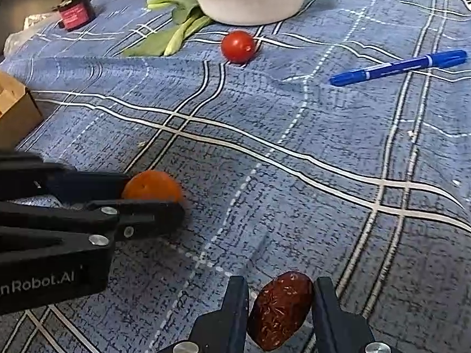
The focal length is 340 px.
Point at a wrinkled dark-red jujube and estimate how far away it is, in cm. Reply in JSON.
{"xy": [280, 309], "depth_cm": 11.0}
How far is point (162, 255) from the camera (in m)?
0.166
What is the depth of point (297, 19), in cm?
30.8
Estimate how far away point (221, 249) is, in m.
0.163
